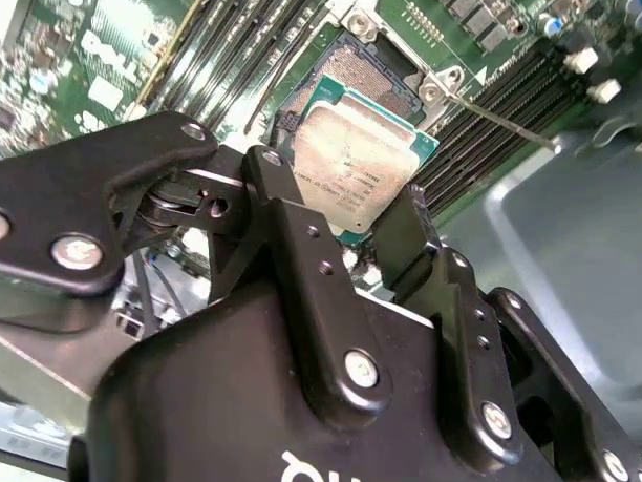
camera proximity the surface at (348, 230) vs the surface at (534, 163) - the surface at (348, 230)
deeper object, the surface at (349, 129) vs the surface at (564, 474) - the surface at (349, 129)
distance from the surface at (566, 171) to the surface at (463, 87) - 0.068 m
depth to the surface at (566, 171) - 0.209 m
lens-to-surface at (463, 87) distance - 0.202 m
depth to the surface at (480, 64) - 0.195 m
